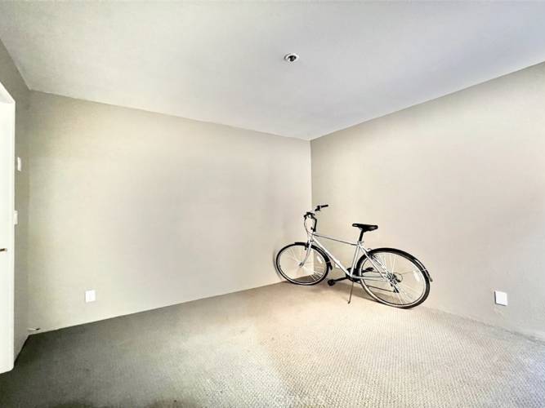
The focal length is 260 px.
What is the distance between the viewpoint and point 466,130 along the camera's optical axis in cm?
255

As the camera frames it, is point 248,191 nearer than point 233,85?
No

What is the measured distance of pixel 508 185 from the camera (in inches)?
89.5

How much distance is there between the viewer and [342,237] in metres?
3.81

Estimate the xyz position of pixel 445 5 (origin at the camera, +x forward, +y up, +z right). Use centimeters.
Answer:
(148, 115, 101)

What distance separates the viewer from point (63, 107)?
262cm

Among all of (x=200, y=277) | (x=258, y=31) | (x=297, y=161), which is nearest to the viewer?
(x=258, y=31)

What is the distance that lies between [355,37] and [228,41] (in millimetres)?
875

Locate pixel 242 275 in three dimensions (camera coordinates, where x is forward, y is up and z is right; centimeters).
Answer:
(365, -100, -41)

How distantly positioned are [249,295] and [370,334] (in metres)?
1.62

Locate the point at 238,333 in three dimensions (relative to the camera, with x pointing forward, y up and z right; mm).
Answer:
(2383, -1180, -308)

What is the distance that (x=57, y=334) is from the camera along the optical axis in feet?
7.95

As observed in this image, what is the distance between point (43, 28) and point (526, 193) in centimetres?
381

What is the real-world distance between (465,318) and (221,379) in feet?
7.87

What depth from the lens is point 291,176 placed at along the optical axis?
417 cm

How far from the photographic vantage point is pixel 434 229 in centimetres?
280

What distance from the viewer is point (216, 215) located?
11.3ft

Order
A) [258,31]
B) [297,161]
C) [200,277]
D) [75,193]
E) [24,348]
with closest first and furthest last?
[258,31]
[24,348]
[75,193]
[200,277]
[297,161]

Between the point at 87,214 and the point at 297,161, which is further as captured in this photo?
the point at 297,161

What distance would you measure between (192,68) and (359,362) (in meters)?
2.62

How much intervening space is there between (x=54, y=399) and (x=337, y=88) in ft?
10.4

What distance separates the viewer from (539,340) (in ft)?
6.82

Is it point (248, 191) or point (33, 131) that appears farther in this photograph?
point (248, 191)
